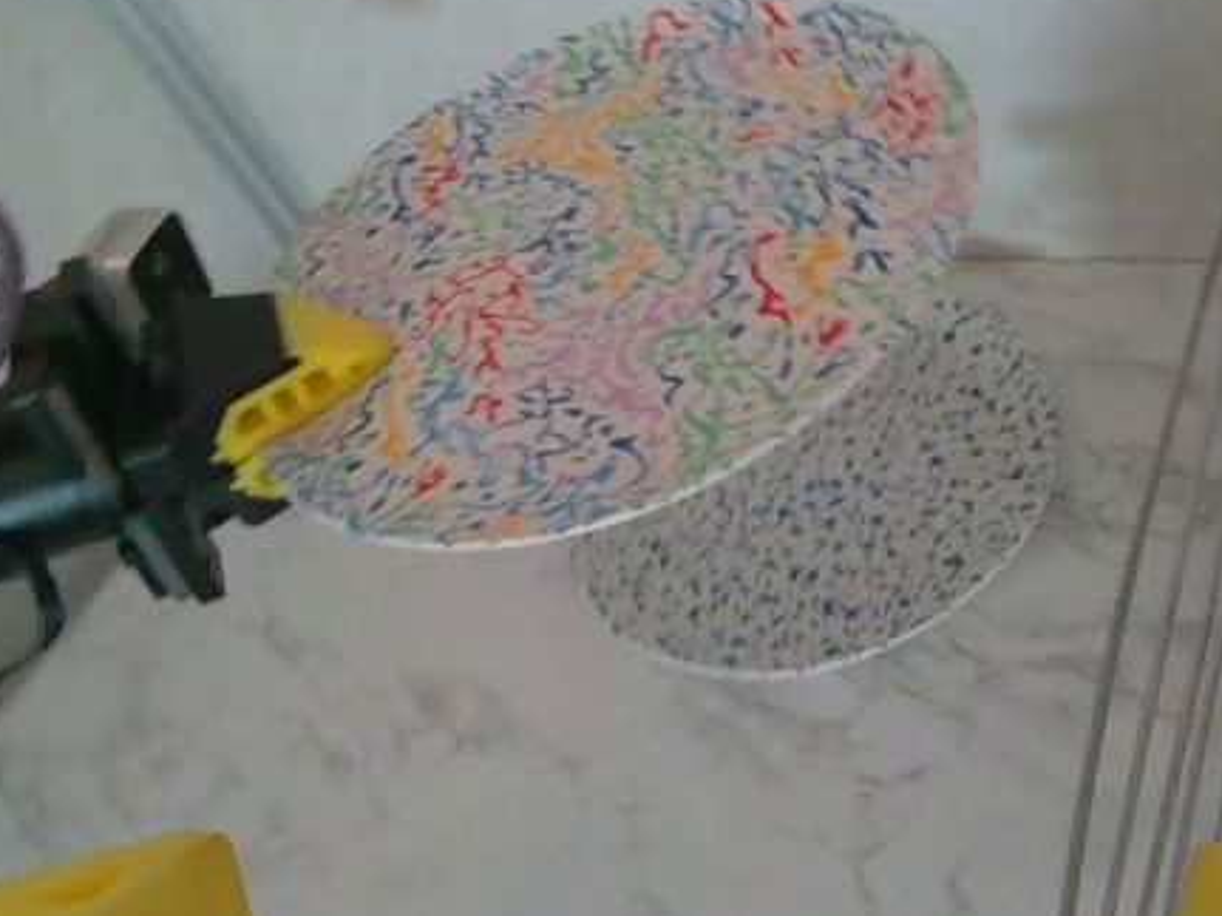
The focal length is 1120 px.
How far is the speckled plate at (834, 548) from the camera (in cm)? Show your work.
True size ≈ 22.3 cm
Edges: (650, 651), (1048, 390)
Apparent size = √((1048 - 650)² + (651 - 390)²) = 476 px
Depth = focal length · true size / apparent size = 1120 · 22.3 / 476 = 52.5 cm
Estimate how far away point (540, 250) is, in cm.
37.3
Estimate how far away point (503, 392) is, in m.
0.33
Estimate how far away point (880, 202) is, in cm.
33.0
